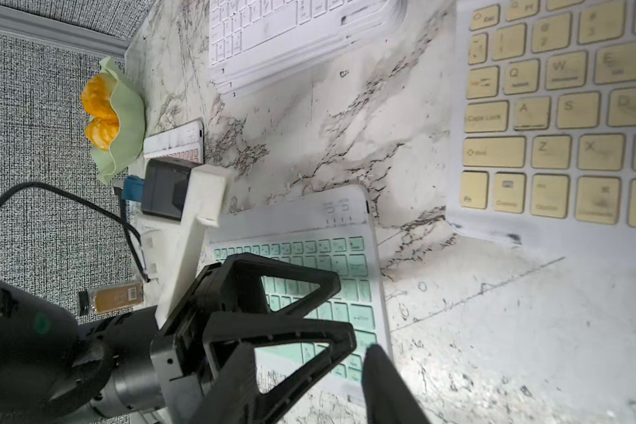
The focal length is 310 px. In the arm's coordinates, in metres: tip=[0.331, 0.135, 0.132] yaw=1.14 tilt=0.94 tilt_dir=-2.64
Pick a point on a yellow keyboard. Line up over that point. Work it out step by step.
Yellow keyboard: at (613, 106)
Going straight down, the gripper lands at: (471, 291)
Error right in the image ≈ 0.060 m
Error up in the image ≈ 0.085 m
Image right, in the arm's axes = (cos(yaw), sin(yaw)) = (cos(1.14), sin(1.14)) = (0.418, 0.909)
Image up, in the arm's axes = (-sin(yaw), cos(yaw)) = (-0.909, 0.418)
Move = error right × image right + error up × image up = 0.060 × (0.418, 0.909) + 0.085 × (-0.909, 0.418) = (-0.052, 0.090) m
Target = tip + move = (0.331, 0.135) + (-0.052, 0.090) = (0.279, 0.225) m
Distance to move = √((-0.052)² + 0.090²) = 0.104 m
Lined up before the move (within 0.02 m)? 0.104 ≥ 0.02, so no
